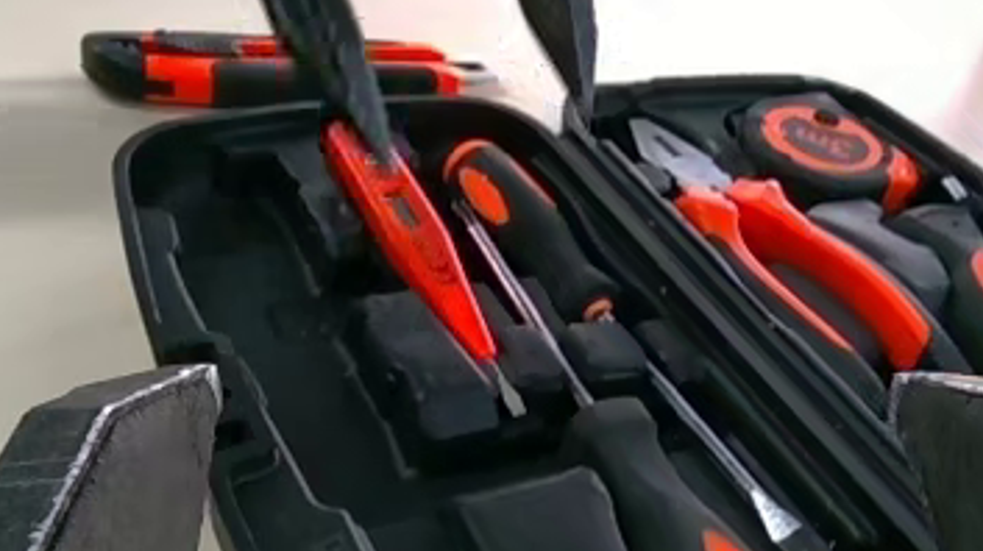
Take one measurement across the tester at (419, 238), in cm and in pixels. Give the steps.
True size ~ 1.9 cm
Edge pixels: (384, 260), (443, 224)
Size in pixels = sqrt((443 - 384)**2 + (260 - 224)**2) = 69 px
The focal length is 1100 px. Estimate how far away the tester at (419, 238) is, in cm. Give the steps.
Depth = focal length * true size / size in pixels = 1100 * 1.9 / 69 = 30.3 cm
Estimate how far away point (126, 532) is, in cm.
7.6
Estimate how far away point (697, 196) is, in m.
0.335
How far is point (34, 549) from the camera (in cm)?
6.3
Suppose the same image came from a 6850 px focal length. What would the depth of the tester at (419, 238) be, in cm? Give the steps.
Depth = focal length * true size / size in pixels = 6850 * 1.9 / 69 = 188.6 cm
